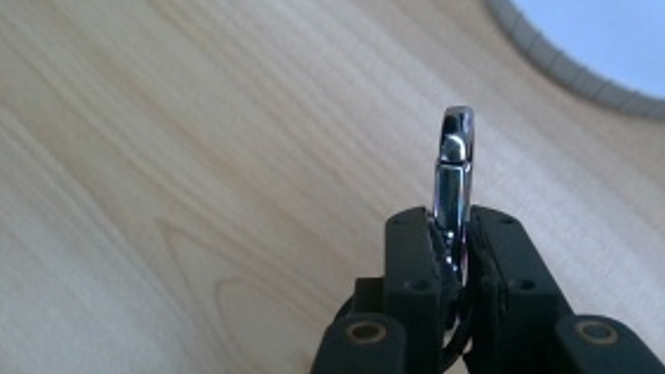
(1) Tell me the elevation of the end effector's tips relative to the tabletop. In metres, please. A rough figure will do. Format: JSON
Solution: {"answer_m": 0.07}
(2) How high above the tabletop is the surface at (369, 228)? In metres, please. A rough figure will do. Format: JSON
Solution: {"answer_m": 0.00}
